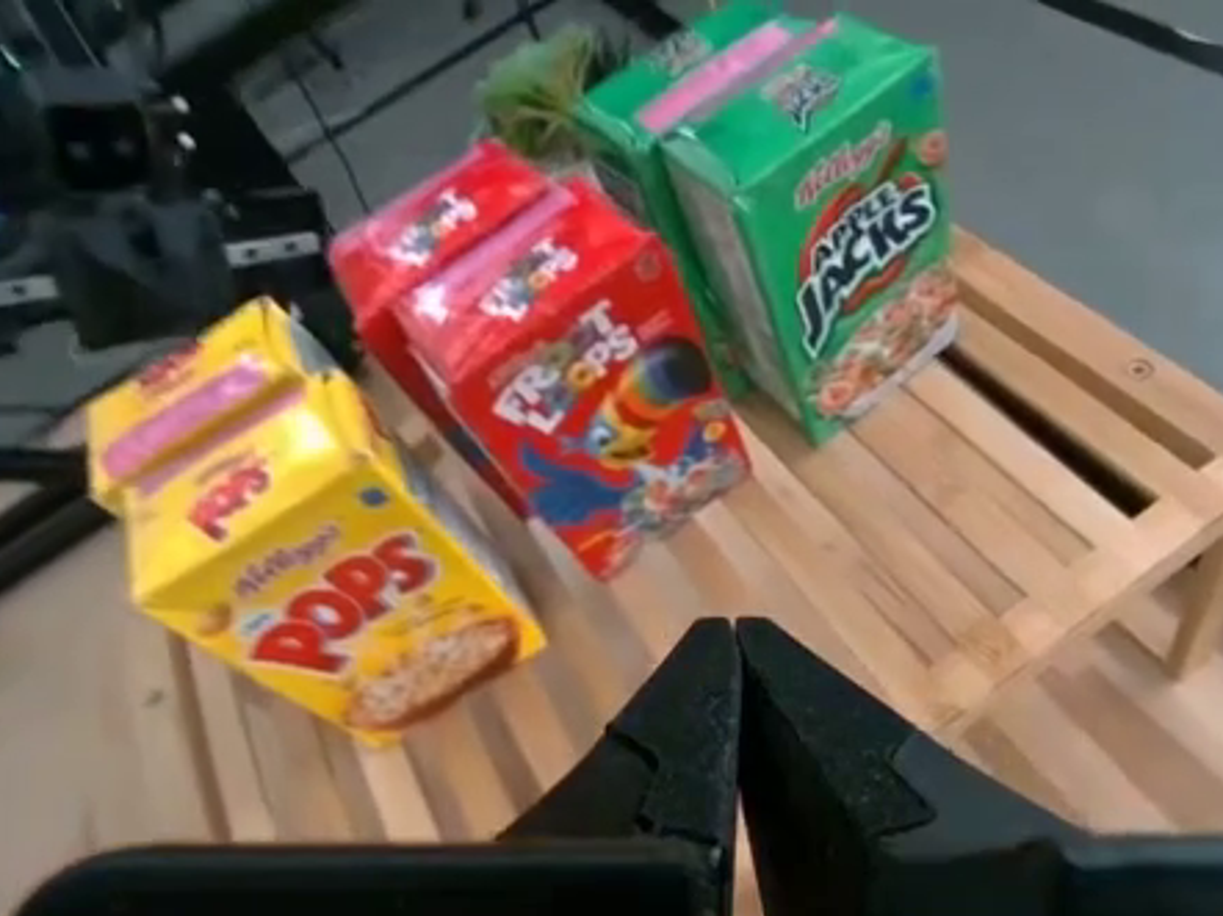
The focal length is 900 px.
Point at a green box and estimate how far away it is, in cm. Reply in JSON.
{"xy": [809, 161], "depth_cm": 25.0}
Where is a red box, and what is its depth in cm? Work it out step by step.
Location: (549, 327)
Edge pixels: (489, 449), (688, 304)
Apparent size = √((688 - 489)² + (449 - 304)²) = 246 px
Actual size ≈ 7.4 cm
Distance from the camera = focal length × actual size / apparent size = 900 × 7.4 / 246 = 27.1 cm
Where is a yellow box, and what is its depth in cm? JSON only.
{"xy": [316, 565], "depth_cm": 25.0}
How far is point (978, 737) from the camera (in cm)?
42.6
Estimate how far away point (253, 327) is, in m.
0.26
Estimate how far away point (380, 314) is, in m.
0.26
